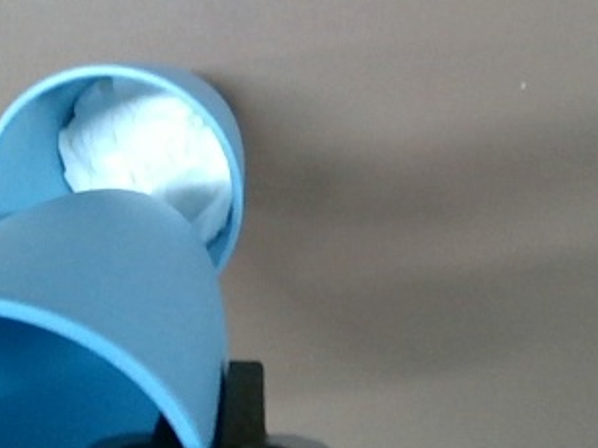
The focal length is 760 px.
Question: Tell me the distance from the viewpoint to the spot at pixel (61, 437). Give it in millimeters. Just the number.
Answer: 194

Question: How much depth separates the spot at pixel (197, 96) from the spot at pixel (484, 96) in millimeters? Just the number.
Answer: 69

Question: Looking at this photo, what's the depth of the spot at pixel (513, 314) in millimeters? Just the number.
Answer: 347

